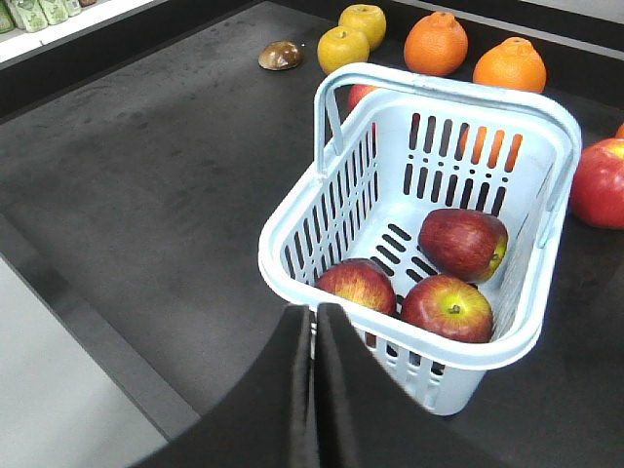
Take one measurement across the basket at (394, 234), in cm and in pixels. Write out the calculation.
Real span ≈ 19.8 cm
Opposite edges: (276, 209), (553, 269)
Span in the image = √((553 − 276)² + (269 − 209)²) = 283 px
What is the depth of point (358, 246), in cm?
52.8
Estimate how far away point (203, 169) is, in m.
0.652
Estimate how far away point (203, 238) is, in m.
0.564
